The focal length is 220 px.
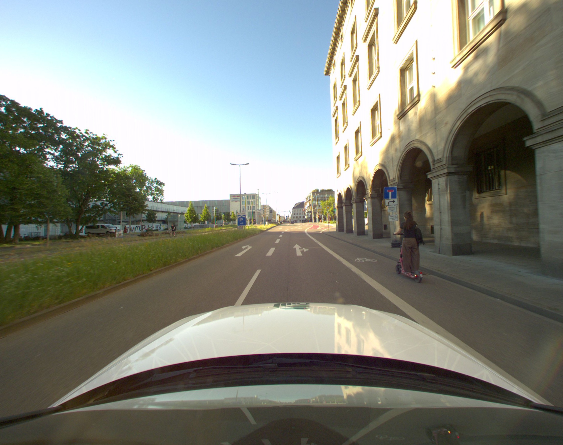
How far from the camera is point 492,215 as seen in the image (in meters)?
9.57

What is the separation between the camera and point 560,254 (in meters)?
4.44

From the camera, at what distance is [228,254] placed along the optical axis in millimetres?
10464

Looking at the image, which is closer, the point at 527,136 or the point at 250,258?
the point at 527,136

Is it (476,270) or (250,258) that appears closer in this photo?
(476,270)

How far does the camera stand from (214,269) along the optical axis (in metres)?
7.12

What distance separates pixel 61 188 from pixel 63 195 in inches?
25.3

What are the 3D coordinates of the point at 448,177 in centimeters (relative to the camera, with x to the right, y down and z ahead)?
(589, -155, 754)

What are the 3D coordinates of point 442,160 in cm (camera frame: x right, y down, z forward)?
(584, -222, 771)

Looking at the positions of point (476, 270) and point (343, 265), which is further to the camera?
point (343, 265)

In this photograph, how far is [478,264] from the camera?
20.1ft

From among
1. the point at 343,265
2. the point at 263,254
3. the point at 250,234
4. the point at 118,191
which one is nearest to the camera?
the point at 343,265

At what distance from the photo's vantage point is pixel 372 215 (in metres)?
15.0

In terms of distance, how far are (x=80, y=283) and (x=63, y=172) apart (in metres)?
33.6

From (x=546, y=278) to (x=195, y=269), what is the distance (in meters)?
8.88

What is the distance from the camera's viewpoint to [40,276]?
4104 millimetres

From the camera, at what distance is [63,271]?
4.52 meters

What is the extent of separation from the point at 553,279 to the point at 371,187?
11081mm

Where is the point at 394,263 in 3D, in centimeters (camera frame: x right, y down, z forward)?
(397, 140, 762)

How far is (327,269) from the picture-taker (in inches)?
271

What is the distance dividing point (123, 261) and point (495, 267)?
9.74m

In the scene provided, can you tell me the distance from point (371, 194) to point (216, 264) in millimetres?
11416

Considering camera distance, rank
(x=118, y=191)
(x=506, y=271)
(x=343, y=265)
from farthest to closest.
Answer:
(x=118, y=191) > (x=343, y=265) > (x=506, y=271)
